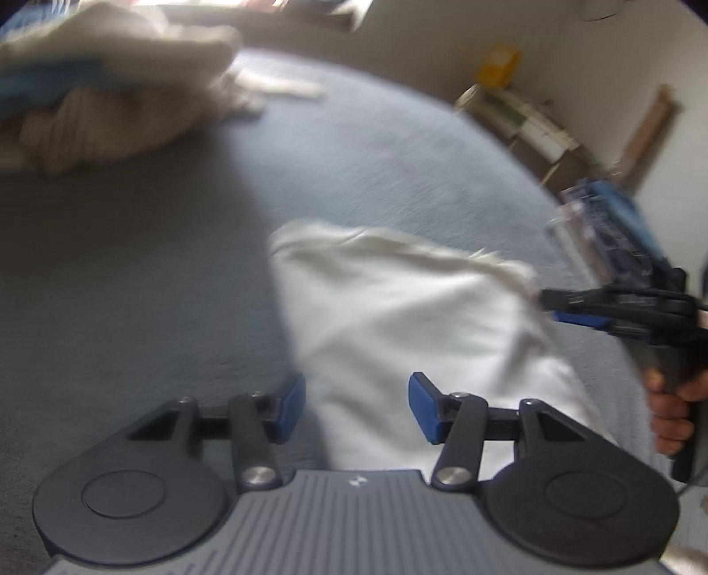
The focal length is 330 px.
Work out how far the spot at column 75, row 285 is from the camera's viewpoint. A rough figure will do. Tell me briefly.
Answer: The spot at column 75, row 285 sits about 160 millimeters away.
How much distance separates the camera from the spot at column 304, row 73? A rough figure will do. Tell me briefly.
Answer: 696 millimeters or so.
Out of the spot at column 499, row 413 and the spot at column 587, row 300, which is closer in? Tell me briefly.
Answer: The spot at column 499, row 413 is closest.
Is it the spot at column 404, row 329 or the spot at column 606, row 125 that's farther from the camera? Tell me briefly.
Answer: The spot at column 606, row 125 is farther.
